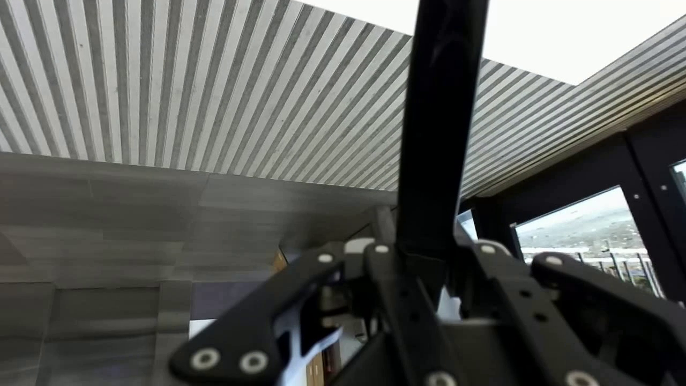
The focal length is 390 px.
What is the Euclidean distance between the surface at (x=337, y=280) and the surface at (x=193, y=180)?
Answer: ~232.0 cm
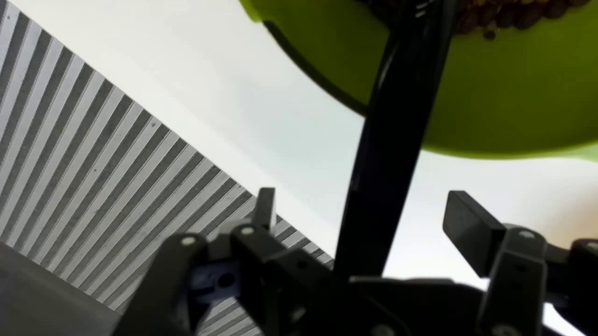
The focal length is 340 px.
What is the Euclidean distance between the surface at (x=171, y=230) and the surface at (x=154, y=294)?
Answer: ~150.0 cm
